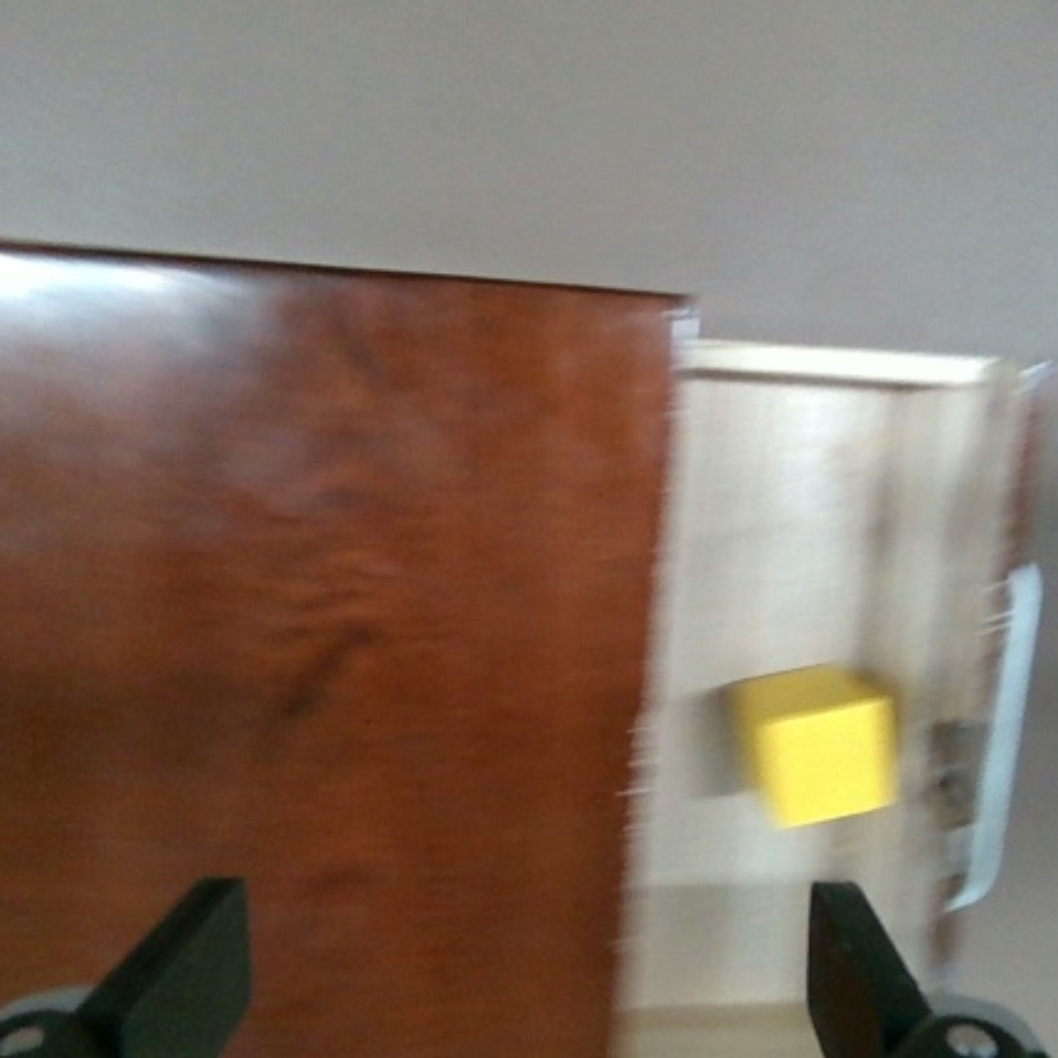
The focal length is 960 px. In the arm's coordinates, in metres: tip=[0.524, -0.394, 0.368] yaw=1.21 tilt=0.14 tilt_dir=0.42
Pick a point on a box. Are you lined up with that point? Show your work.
Box: pixel (260, 684)
Spot straight below the gripper: (510, 671)
Offset right in the image ≈ -0.082 m
Offset up in the image ≈ -0.001 m
Image right, in the arm's axes = (cos(yaw), sin(yaw)) = (cos(1.21), sin(1.21)) = (0.353, 0.936)
Image up, in the arm's axes = (-sin(yaw), cos(yaw)) = (-0.936, 0.353)
Move = offset right × image right + offset up × image up = -0.082 × (0.353, 0.936) + (-0.001) × (-0.936, 0.353) = (-0.028, -0.077) m
Target = tip + move = (0.524, -0.394) + (-0.028, -0.077) = (0.496, -0.471) m
Length of the move = √((-0.028)² + (-0.077)²) = 0.082 m
Lined up (within 0.02 m)? 0.082 ≥ 0.02, so no
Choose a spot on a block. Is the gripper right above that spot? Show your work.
Block: pixel (815, 746)
Spot straight below the gripper: (510, 671)
Offset right in the image ≈ 0.134 m
Offset up in the image ≈ -0.065 m
Image right, in the arm's axes = (cos(yaw), sin(yaw)) = (cos(1.21), sin(1.21)) = (0.353, 0.936)
Image up, in the arm's axes = (-sin(yaw), cos(yaw)) = (-0.936, 0.353)
Move = offset right × image right + offset up × image up = 0.134 × (0.353, 0.936) + (-0.065) × (-0.936, 0.353) = (0.108, 0.102) m
Target = tip + move = (0.524, -0.394) + (0.108, 0.102) = (0.632, -0.292) m
Length of the move = √(0.108² + 0.102²) = 0.149 m
Lined up (within 0.02 m)? 0.149 ≥ 0.02, so no
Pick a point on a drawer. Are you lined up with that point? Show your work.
Drawer: pixel (827, 585)
Spot straight below the gripper: (510, 671)
Offset right in the image ≈ 0.169 m
Offset up in the image ≈ -0.011 m, after correcting for the viewing angle (in raw pixels, the point is above the landing spot)
Image right, in the arm's axes = (cos(yaw), sin(yaw)) = (cos(1.21), sin(1.21)) = (0.353, 0.936)
Image up, in the arm's axes = (-sin(yaw), cos(yaw)) = (-0.936, 0.353)
Move = offset right × image right + offset up × image up = 0.169 × (0.353, 0.936) + (-0.011) × (-0.936, 0.353) = (0.070, 0.154) m
Target = tip + move = (0.524, -0.394) + (0.070, 0.154) = (0.594, -0.240) m
Length of the move = √(0.070² + 0.154²) = 0.169 m
Lined up (within 0.02 m)? 0.169 ≥ 0.02, so no
